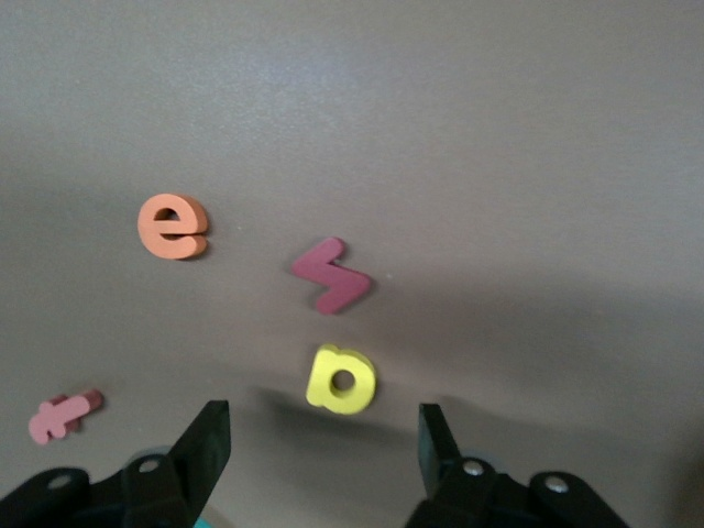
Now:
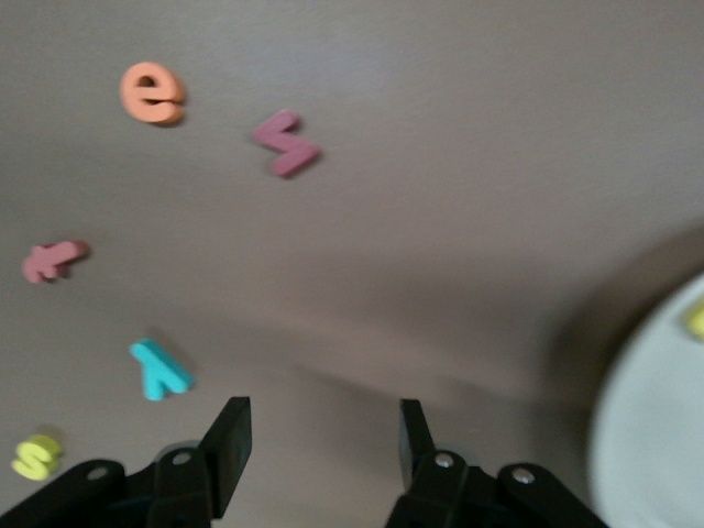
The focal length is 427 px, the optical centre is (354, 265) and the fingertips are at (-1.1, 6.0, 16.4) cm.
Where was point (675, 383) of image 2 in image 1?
out of view
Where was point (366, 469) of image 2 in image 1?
out of view
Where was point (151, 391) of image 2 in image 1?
out of view
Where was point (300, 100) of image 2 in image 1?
[347, 224]
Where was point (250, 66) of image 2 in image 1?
[286, 189]
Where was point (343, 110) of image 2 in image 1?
[398, 233]
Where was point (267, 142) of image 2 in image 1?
[310, 275]
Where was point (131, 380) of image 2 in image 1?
out of view
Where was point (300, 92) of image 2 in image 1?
[347, 215]
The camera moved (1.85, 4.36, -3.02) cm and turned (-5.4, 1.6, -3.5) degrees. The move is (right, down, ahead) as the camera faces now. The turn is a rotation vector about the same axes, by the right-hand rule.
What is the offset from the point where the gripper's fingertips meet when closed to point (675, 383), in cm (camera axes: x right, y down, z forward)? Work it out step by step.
Same point in image 1: out of view, so can't triangulate
Depth ≈ 19.5 cm
Right of the camera ≈ 14.9 cm
Down from the camera ≈ 5.4 cm
Offset = (right, down, depth) − fingertips = (14.9, 5.4, 19.5) − (-1.1, 6.0, 16.4) = (16.0, -0.6, 3.1) cm
Between the fingers? no
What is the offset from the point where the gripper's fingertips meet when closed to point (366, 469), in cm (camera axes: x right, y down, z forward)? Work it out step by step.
Same point in image 1: out of view, so can't triangulate
Depth ≈ 23.0 cm
Right of the camera = (x − centre x) × depth / focal length = (366 − 354) × 23.0 / 427 = 0.6 cm
Down from the camera = (y − centre y) × depth / focal length = (469 − 265) × 23.0 / 427 = 11.0 cm
Offset = (right, down, depth) − fingertips = (0.6, 11.0, 23.0) − (-1.1, 6.0, 16.4) = (1.7, 5.0, 6.6) cm
Between the fingers? no
